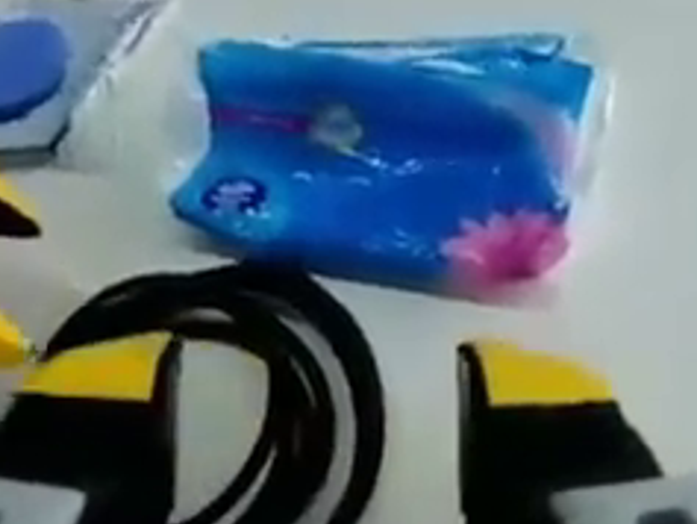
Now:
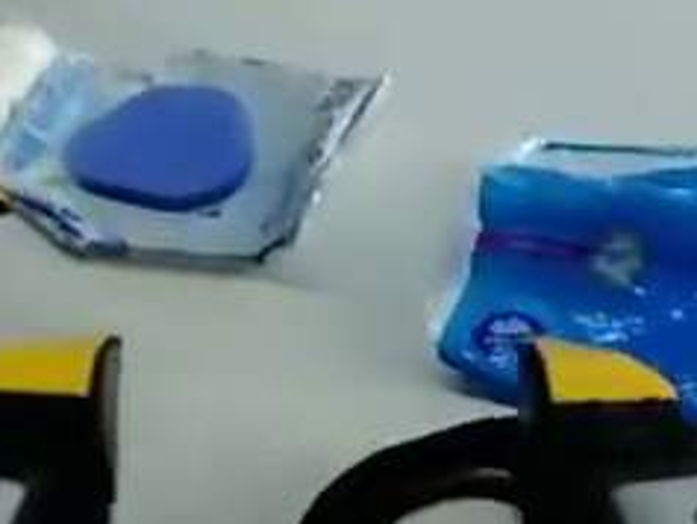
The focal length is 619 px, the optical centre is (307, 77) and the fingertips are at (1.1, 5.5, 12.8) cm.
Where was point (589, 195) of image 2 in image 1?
[297, 65]
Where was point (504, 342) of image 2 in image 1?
[227, 201]
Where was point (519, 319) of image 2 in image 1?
[245, 182]
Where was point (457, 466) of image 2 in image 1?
[178, 305]
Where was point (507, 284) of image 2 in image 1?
[239, 154]
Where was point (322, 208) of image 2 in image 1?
[97, 102]
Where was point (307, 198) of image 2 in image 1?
[84, 94]
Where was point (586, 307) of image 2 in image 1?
[310, 171]
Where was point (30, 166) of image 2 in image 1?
out of view
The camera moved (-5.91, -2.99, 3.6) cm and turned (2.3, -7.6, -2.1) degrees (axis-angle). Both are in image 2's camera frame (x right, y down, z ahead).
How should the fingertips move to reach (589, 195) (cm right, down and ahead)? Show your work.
Same point in image 1: (297, 65)
Lens distortion: too large to triangulate
Depth: about 16.8 cm
Right of the camera: about 8.4 cm
Down from the camera: about 3.5 cm
Offset = (right, down, depth) - fingertips = (8.4, 3.5, 16.8) - (1.1, 5.5, 12.8) = (7.3, -2.0, 4.0) cm
Between the fingers? no
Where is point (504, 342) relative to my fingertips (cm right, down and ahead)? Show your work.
Same point in image 1: (227, 201)
Lens distortion: too large to triangulate
Depth: about 16.6 cm
Right of the camera: about 5.9 cm
Down from the camera: about 7.9 cm
Offset = (right, down, depth) - fingertips = (5.9, 7.9, 16.6) - (1.1, 5.5, 12.8) = (4.8, 2.4, 3.8) cm
Between the fingers? no
